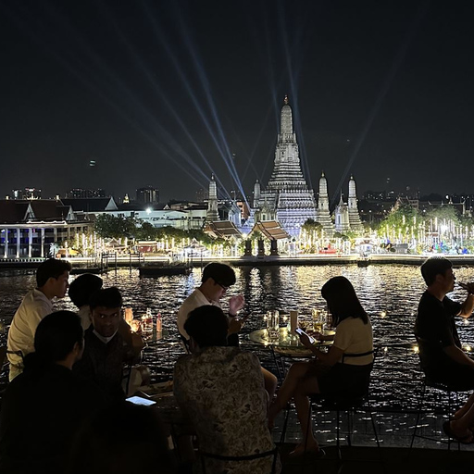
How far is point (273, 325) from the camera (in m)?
6.426
